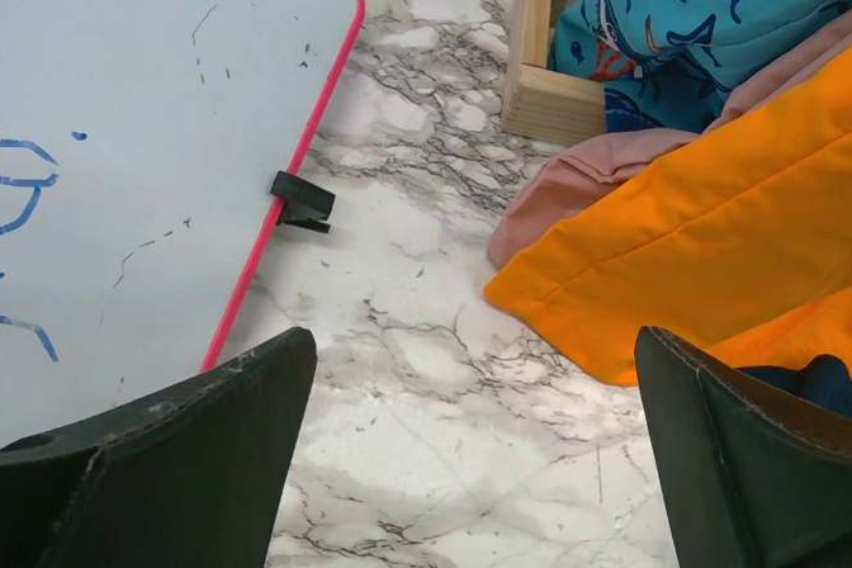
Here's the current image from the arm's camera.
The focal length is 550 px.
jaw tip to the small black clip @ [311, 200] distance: 17.1 cm
